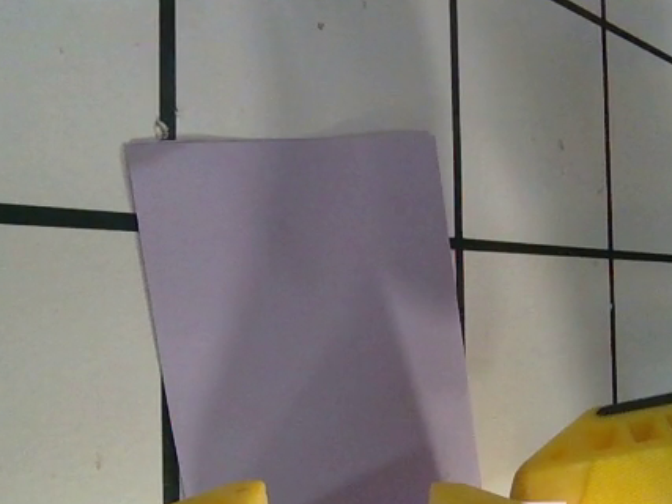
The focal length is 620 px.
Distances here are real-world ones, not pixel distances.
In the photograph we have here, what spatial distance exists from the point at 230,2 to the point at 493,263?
11.8 cm

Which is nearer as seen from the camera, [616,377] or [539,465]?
[539,465]

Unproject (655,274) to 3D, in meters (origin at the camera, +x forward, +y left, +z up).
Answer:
(0.291, -0.150, -0.011)

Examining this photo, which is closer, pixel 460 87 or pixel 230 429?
pixel 230 429

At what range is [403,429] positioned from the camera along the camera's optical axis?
181 millimetres

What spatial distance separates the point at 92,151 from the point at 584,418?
0.16 metres

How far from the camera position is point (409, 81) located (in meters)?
0.19

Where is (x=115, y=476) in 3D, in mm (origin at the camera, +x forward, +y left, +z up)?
(128, 46, -47)

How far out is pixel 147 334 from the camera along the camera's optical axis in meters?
0.14

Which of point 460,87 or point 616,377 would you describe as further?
point 616,377

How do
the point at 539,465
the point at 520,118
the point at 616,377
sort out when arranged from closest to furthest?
1. the point at 539,465
2. the point at 520,118
3. the point at 616,377

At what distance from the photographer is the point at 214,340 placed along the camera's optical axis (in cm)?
14.5

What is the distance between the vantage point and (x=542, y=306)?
230 mm

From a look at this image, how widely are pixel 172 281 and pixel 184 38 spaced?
0.184 feet

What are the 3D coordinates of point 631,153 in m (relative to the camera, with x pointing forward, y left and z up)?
(0.283, -0.134, 0.044)

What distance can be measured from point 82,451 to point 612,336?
0.22 meters

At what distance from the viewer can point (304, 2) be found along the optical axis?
0.555ft

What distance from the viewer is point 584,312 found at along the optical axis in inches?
9.78

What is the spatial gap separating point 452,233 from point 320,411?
0.243 ft

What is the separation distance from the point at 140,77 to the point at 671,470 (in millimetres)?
167

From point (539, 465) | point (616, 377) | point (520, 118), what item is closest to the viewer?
point (539, 465)

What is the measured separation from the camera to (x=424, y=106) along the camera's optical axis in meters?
0.20

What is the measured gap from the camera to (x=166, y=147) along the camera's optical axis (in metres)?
0.14
